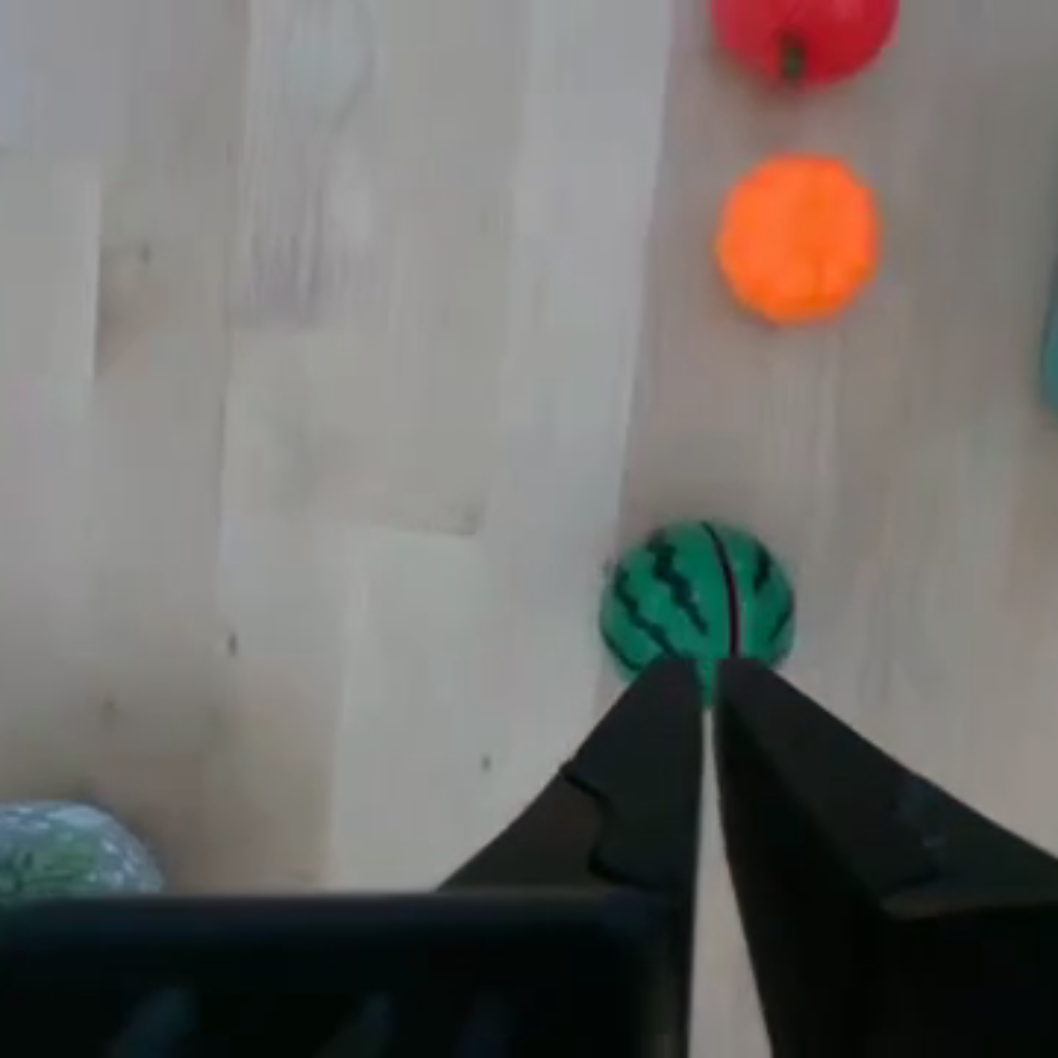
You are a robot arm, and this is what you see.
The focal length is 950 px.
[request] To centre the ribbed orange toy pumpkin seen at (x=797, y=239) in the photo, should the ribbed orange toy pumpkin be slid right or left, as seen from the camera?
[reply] left
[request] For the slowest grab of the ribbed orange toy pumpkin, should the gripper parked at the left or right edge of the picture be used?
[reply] left
